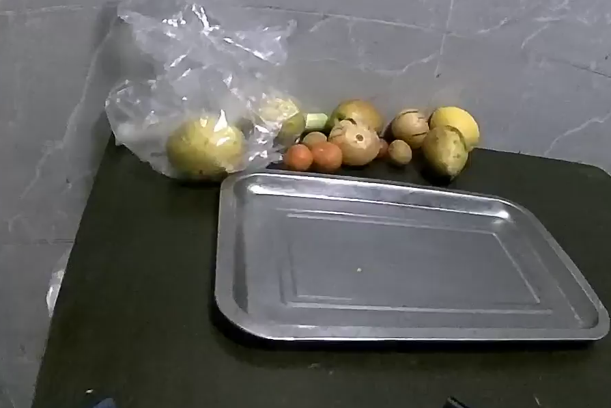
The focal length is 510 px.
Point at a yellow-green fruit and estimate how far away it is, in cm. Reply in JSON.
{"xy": [205, 149], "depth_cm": 43.2}
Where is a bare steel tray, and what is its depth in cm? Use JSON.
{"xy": [405, 330], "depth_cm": 33.4}
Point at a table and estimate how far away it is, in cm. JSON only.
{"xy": [153, 350], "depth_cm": 30.4}
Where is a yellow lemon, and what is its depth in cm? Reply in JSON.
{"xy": [457, 125], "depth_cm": 56.1}
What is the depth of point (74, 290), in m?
0.336
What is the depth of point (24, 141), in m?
0.538
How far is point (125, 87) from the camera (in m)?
0.479
